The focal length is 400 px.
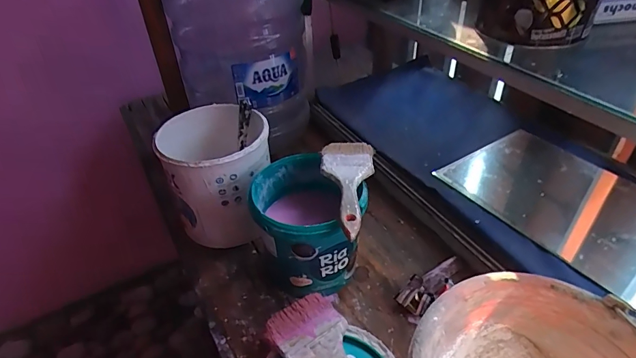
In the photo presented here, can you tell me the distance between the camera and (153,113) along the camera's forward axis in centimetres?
107.4

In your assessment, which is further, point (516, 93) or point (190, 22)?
point (516, 93)

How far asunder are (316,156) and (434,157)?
298 mm

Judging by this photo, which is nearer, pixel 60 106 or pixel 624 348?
pixel 624 348

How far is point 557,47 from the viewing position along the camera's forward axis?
0.525 m

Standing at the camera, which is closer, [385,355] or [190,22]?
[385,355]

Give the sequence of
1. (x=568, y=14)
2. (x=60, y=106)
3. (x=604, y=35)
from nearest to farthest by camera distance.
1. (x=568, y=14)
2. (x=604, y=35)
3. (x=60, y=106)

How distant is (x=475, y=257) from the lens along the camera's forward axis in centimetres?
62.0

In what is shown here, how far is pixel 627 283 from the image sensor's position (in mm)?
921

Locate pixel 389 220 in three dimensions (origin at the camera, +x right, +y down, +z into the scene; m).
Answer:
(0.129, 0.074, 0.724)

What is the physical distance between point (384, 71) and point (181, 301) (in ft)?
3.266

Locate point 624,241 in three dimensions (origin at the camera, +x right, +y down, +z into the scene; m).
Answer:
(0.700, 0.143, 0.918)

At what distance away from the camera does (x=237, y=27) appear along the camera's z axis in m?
0.633

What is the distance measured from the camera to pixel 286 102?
31.70 inches

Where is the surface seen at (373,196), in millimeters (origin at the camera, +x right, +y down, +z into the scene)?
(101, 31, 726)

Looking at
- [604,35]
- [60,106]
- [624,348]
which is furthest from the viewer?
[60,106]

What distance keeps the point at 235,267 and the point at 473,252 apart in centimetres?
37.4

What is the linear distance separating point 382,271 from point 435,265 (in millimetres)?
87

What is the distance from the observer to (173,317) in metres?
1.336

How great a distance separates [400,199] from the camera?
0.709 meters

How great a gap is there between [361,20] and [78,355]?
123.2cm

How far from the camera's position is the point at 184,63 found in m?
0.748

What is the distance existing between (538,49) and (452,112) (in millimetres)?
406
